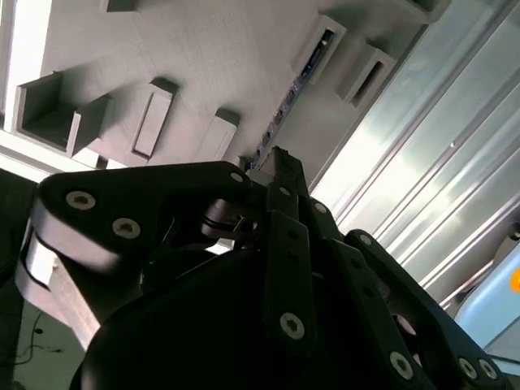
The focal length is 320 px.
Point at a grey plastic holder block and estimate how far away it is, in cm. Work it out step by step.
Location: (163, 89)
Endpoints: (136, 155), (166, 80)
Apparent size = sqrt((166 - 136)^2 + (155 - 80)^2) = 81 px
Real size ≈ 5.8 cm
Depth = focal length * real size / apparent size = 320 * 5.8 / 81 = 22.9 cm
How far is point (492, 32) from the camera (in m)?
0.20
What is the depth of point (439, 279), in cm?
31.4
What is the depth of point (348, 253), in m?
0.10
